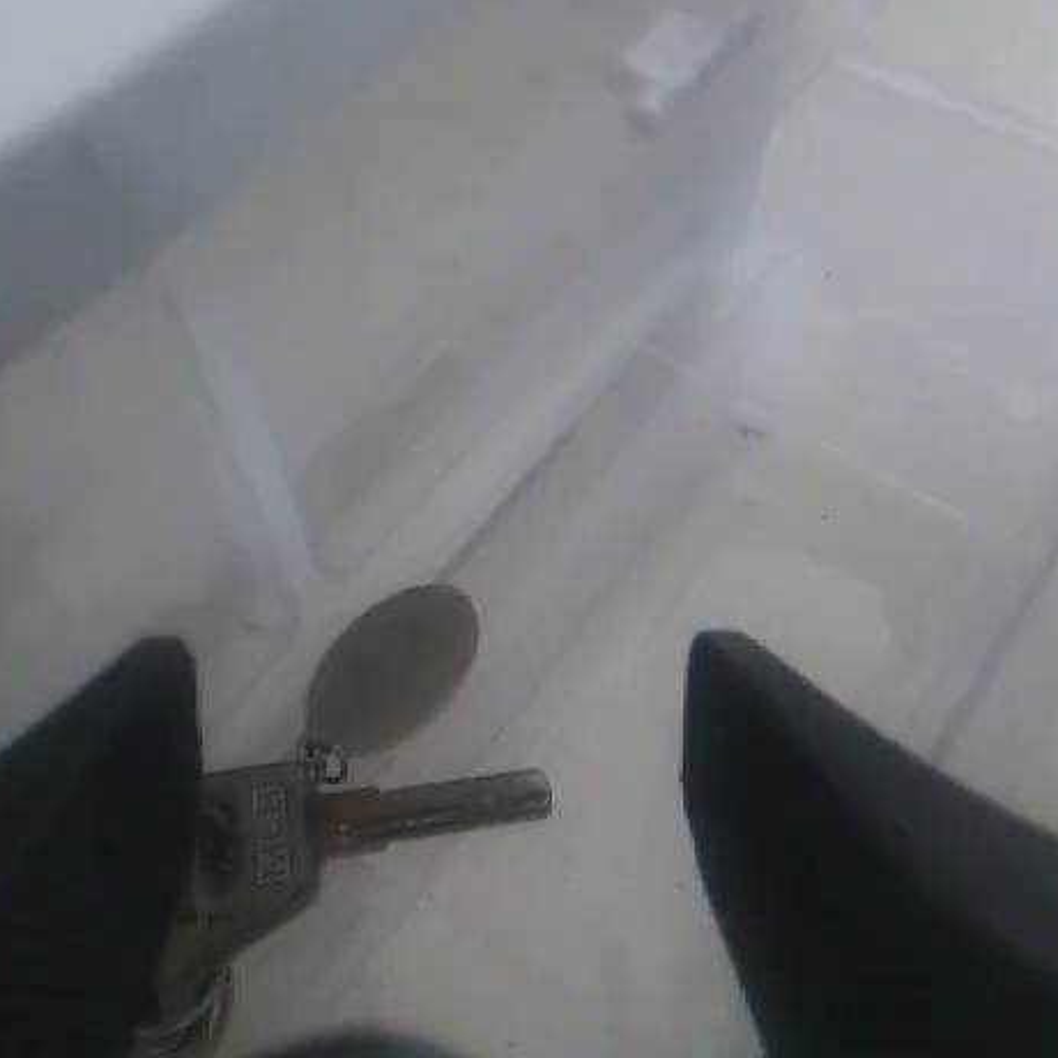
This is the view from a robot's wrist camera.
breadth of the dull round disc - 1.4 in
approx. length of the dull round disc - 2.2 in
